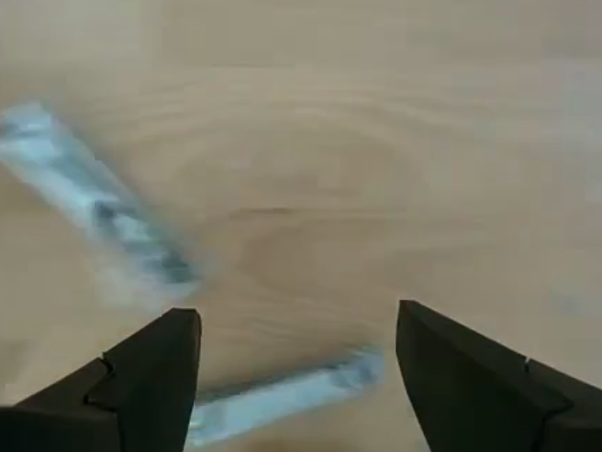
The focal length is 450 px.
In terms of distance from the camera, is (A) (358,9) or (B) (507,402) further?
(A) (358,9)

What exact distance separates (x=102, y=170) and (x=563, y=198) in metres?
0.157

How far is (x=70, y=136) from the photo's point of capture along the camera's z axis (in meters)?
0.153

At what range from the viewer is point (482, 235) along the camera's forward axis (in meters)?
0.158

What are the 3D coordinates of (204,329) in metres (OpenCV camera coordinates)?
(-0.036, 0.038, 0.162)

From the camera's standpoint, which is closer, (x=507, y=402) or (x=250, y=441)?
(x=507, y=402)

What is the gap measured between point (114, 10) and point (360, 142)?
9.4cm

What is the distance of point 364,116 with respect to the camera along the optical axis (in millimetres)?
153

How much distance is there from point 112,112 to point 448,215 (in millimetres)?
121

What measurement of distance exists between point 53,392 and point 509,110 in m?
0.151

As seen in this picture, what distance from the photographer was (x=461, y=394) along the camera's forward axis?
0.262 ft

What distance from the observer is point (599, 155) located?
15.5cm

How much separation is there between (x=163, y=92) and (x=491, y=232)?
0.121 meters

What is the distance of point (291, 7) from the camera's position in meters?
0.149

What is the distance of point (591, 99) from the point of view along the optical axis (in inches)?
6.03

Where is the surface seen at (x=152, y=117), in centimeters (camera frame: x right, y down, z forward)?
(-5.2, -3.7, 15.3)

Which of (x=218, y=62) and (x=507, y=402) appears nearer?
(x=507, y=402)

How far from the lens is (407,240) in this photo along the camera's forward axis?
0.520ft

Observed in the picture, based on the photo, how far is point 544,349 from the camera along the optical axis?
163 mm

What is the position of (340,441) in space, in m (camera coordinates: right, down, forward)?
(0.014, 0.080, 0.167)

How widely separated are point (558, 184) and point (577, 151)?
0.012 m
